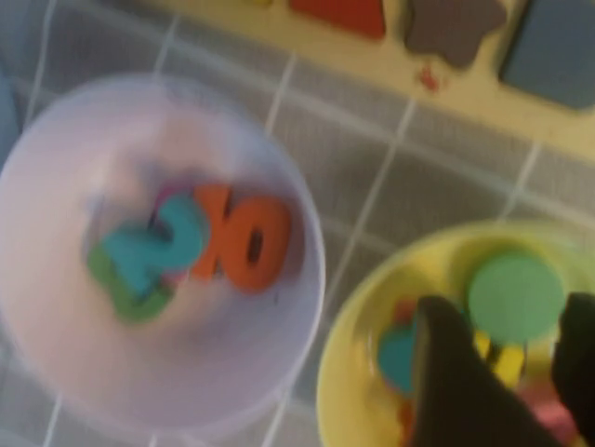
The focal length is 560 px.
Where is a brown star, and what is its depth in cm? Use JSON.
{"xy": [454, 28], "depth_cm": 19.6}
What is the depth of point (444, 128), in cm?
21.2
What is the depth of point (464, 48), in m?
0.20
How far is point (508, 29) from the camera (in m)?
0.20
